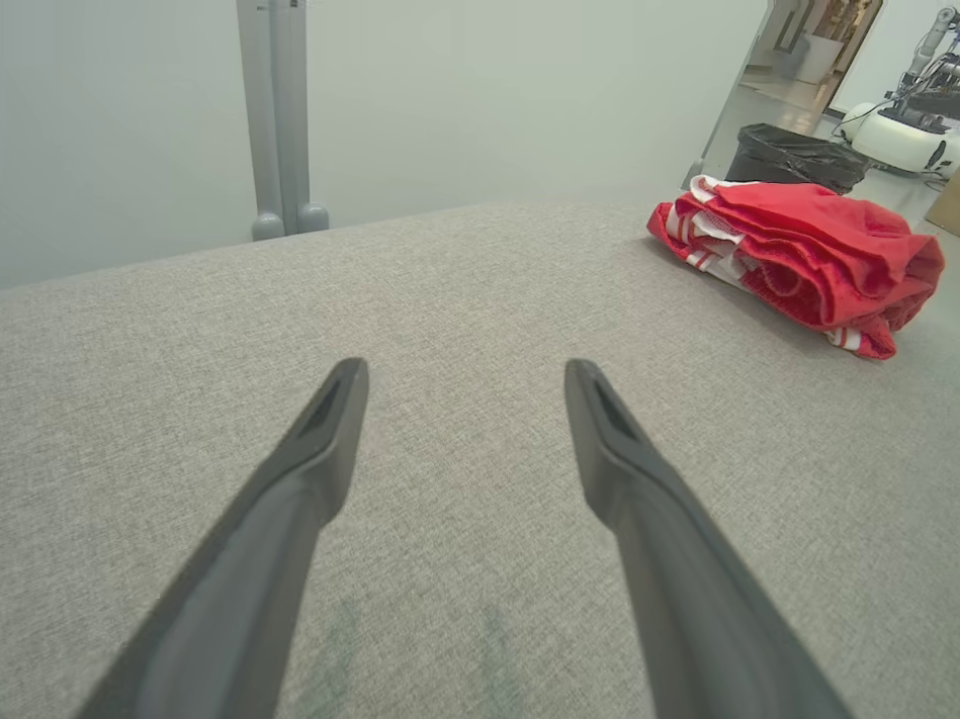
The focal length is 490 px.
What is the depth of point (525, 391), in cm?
24.8
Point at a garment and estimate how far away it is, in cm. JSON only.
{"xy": [808, 246], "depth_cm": 31.5}
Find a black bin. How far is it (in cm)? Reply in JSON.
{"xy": [786, 158], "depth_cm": 104.3}
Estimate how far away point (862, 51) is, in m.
3.047
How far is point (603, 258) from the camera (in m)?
0.381
